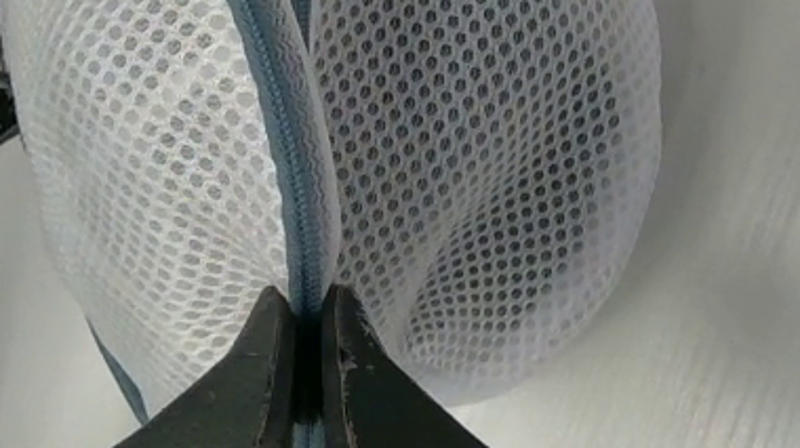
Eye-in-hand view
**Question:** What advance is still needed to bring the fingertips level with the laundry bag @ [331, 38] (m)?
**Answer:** 0.031 metres

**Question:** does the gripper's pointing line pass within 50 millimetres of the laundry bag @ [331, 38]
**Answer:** Yes

